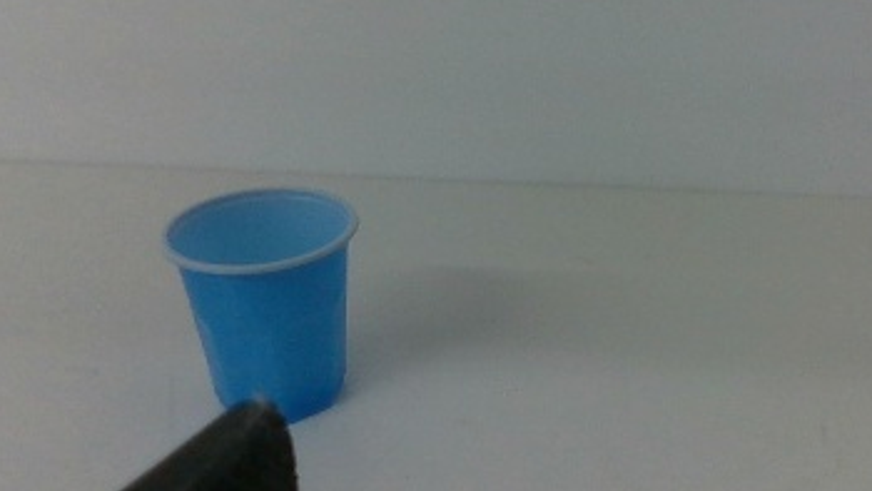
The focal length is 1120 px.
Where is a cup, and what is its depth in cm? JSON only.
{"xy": [265, 305], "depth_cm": 41.3}
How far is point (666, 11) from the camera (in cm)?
61.8
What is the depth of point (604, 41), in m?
0.627
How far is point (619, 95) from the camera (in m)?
0.640
